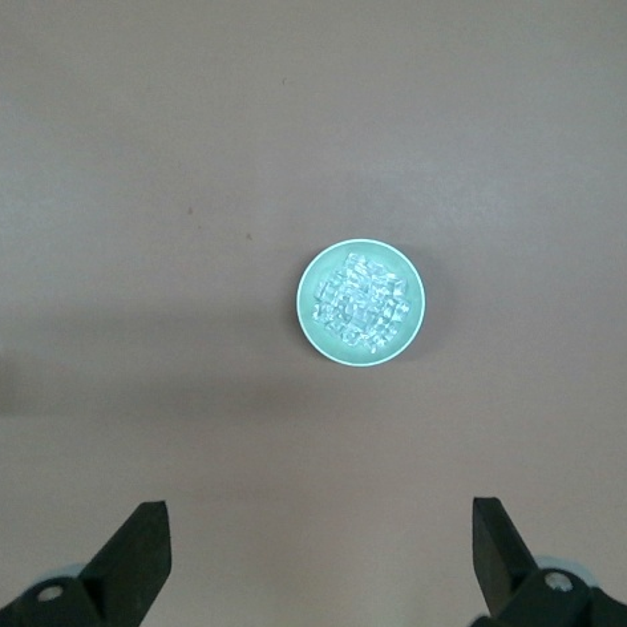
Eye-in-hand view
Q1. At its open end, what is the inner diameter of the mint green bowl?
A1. Around 5 in.

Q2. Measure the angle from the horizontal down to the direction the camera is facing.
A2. Around 81 degrees.

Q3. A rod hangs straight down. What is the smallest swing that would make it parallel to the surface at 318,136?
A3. Around 90 degrees.

